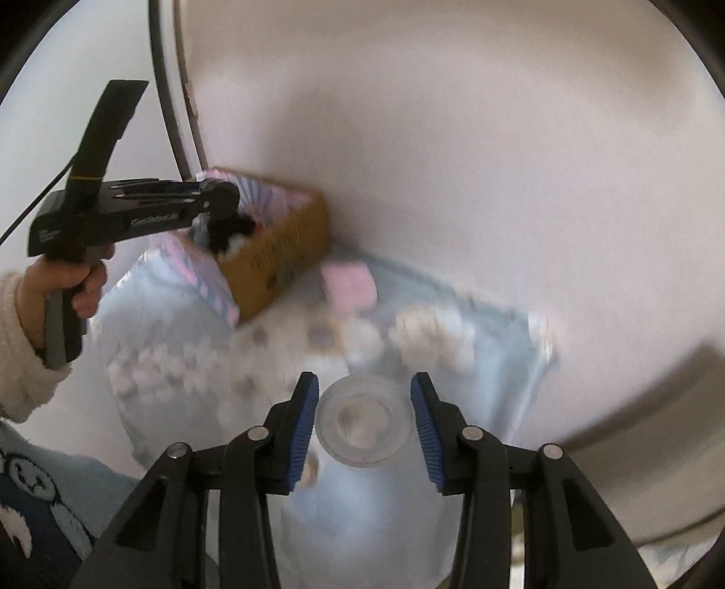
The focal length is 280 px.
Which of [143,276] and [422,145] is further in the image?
[143,276]

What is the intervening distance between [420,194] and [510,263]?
11.1 centimetres

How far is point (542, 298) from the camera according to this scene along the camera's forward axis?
0.772 ft

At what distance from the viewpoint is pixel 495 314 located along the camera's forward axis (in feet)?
0.933

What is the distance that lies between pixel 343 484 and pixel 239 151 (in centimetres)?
48.2

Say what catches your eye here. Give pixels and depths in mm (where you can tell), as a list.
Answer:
- translucent white ring (363, 424)
- floral tablecloth (499, 345): 274 mm

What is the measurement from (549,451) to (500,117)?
220mm

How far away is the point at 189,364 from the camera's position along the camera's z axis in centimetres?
28.0

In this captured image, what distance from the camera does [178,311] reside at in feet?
1.080

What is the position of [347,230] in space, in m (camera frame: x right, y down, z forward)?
(-0.019, -0.098, 0.357)

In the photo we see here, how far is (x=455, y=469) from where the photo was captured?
0.212 ft

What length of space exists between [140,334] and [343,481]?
0.333 m

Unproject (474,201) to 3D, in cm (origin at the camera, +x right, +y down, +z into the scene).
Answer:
(10.1, -9.3, 22.4)

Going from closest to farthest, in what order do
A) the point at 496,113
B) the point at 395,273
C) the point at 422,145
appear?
the point at 496,113
the point at 422,145
the point at 395,273

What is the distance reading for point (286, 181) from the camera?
0.362m

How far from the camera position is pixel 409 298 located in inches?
13.34

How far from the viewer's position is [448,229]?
262 mm

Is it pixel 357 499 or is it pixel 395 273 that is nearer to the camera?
pixel 357 499
